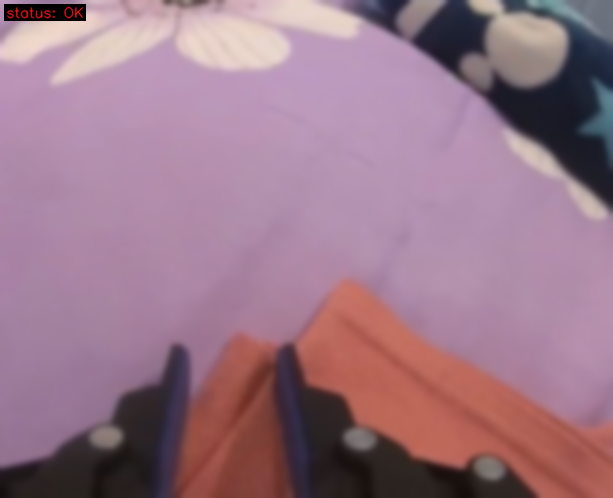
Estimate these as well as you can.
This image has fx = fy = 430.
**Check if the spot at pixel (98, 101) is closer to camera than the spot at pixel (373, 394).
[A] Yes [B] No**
B

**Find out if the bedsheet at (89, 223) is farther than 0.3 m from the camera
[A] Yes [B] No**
B

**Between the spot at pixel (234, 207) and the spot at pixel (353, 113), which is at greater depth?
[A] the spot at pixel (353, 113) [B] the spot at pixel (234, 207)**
A

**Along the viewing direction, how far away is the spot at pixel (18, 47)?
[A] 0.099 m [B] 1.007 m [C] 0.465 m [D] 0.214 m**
D

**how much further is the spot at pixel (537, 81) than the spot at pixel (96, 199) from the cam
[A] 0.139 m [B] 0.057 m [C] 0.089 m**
C

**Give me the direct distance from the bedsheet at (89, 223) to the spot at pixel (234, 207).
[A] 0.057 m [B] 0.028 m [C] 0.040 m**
A

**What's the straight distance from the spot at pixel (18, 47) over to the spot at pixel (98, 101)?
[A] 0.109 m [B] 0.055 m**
A

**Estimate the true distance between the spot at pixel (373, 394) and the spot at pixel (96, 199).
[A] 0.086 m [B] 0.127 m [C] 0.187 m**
B

